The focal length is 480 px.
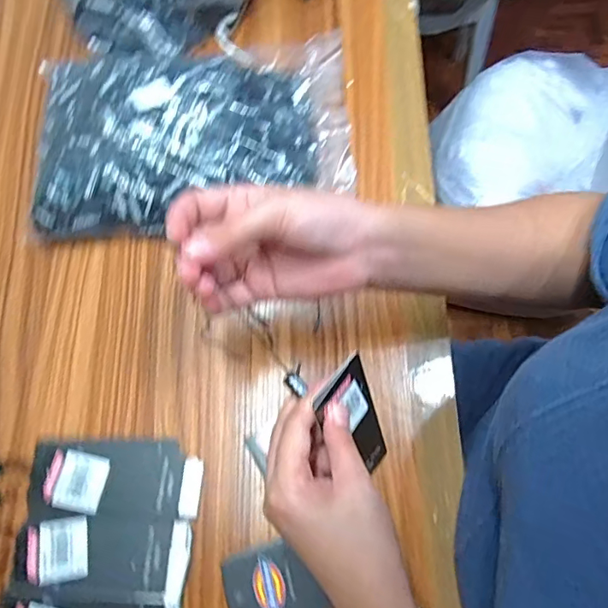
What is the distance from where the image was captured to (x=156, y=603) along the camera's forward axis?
33.2 cm

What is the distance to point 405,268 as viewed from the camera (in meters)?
0.29

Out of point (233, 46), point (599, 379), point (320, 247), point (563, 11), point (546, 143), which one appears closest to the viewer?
point (599, 379)

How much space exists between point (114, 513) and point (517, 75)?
101.4 centimetres

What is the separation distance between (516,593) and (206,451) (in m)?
0.23

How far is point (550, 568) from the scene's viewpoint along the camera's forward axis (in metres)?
0.23

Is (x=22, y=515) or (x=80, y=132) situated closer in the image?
(x=22, y=515)

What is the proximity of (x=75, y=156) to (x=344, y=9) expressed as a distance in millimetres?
318

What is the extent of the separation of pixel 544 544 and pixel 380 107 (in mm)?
389

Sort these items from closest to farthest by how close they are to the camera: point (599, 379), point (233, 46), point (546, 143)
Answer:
point (599, 379) → point (233, 46) → point (546, 143)

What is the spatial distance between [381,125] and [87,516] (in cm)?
41.6

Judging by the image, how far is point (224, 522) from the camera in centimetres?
35.4

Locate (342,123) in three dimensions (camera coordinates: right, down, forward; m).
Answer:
(0.035, -0.165, 0.448)

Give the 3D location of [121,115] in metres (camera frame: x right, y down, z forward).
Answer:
(-0.152, -0.157, 0.403)

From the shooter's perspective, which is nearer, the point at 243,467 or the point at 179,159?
the point at 243,467

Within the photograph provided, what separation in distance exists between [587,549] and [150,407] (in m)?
0.30

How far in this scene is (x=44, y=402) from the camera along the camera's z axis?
1.263 ft

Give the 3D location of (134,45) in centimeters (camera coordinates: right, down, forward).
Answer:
(-16.5, -25.0, 47.3)

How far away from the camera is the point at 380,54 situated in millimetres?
494

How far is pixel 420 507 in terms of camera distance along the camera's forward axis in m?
0.37

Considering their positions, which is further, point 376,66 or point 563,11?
point 563,11

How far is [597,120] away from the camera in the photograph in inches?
37.31

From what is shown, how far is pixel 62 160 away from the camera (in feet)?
1.32
